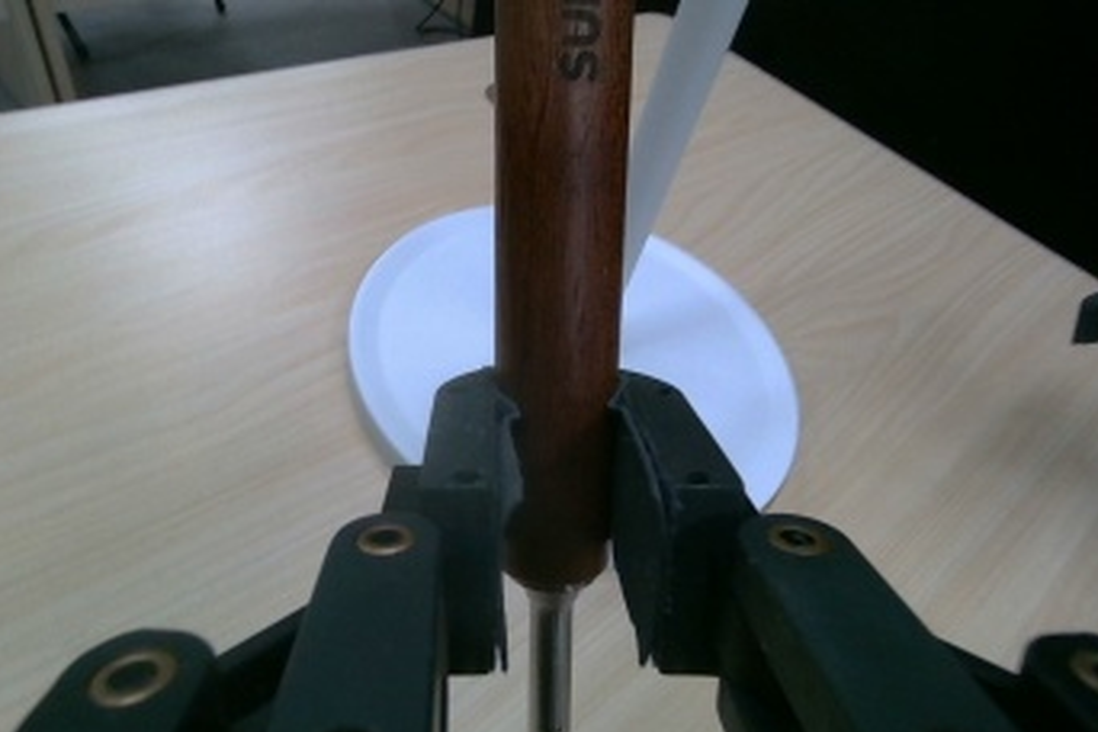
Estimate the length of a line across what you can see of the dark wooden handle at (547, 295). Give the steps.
Real span ≈ 1.6 cm
Opposite edges: (499, 295), (621, 295)
Span in pixels = 621 − 499 = 122 px
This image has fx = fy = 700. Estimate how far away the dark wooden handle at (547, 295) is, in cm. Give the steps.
Depth = focal length × real span ÷ span in pixels = 700 × 1.6 ÷ 122 = 9.2 cm
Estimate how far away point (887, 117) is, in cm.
107.8
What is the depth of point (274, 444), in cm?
27.1
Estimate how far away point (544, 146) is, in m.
0.08
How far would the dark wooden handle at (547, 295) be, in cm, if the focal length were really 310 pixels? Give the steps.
Depth = focal length × real span ÷ span in pixels = 310 × 1.6 ÷ 122 = 4.1 cm
